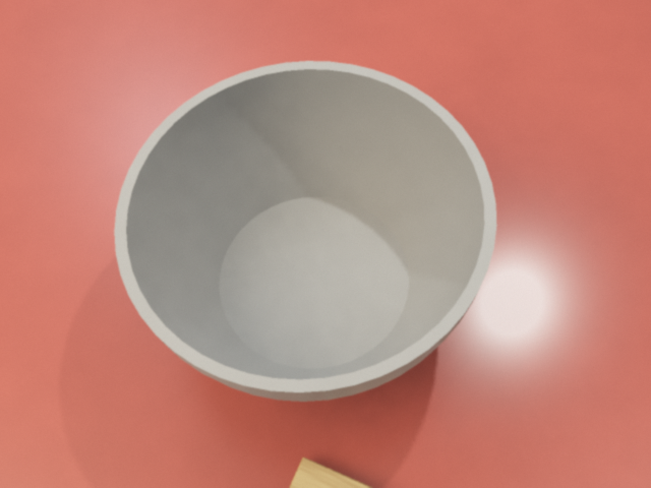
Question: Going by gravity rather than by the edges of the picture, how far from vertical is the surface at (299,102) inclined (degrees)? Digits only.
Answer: 14

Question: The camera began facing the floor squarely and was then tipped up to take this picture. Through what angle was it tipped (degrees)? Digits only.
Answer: 28

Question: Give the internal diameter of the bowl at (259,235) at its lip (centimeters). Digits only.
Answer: 13

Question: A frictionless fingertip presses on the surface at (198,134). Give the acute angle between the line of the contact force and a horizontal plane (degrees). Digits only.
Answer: 11

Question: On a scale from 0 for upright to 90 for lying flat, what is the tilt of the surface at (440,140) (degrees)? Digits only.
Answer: 9

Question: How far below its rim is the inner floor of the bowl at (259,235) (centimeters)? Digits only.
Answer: 6

